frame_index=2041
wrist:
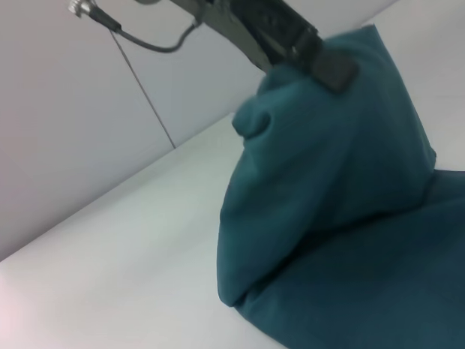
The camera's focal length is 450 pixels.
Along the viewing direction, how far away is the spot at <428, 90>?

62.6cm

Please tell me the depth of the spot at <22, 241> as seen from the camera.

84.7cm

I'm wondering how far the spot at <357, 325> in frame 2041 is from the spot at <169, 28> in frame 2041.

78.2cm

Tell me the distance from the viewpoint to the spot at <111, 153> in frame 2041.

91.0cm

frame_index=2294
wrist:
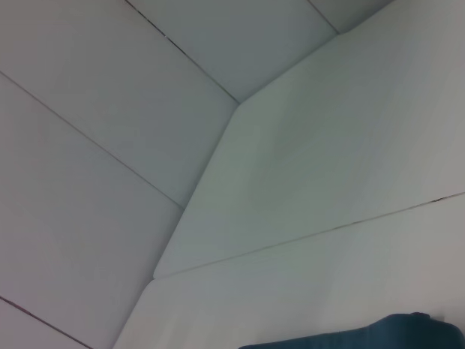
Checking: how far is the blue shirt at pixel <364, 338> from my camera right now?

43.4cm

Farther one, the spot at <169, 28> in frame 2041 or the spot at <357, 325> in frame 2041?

The spot at <169, 28> in frame 2041

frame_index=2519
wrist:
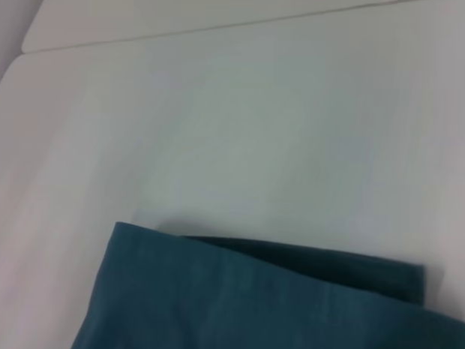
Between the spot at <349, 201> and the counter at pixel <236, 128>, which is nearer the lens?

The spot at <349, 201>

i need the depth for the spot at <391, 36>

34.1cm

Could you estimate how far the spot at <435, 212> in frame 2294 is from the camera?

49.8cm

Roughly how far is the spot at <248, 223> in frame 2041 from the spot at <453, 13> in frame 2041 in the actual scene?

76.5cm

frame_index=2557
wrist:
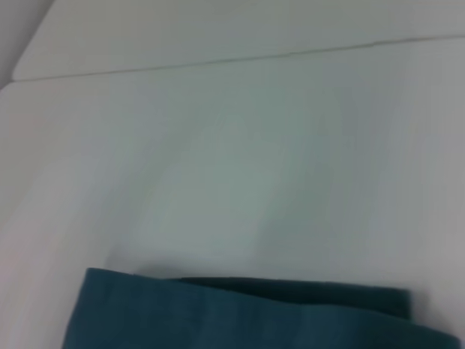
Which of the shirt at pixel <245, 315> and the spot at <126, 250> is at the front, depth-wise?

The shirt at pixel <245, 315>

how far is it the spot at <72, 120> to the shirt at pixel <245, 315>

36.7cm

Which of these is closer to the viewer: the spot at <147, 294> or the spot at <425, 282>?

The spot at <425, 282>

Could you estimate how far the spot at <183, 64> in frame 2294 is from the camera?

131.9cm

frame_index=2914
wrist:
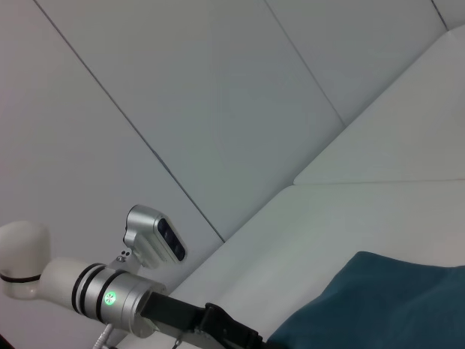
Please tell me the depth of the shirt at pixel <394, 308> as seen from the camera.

44.2cm

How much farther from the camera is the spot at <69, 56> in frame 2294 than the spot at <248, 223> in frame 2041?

76.5cm

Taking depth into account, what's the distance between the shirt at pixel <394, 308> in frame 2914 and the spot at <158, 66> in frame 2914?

64.4cm

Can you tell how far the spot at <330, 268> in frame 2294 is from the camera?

57.3cm

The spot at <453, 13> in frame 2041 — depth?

89.0cm

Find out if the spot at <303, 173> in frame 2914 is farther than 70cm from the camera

Yes

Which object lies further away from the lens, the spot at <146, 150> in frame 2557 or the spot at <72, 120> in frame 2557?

The spot at <72, 120> in frame 2557

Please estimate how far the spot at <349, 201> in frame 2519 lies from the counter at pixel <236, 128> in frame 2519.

12.8cm

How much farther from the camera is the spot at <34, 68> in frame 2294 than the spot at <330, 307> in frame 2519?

79.9cm

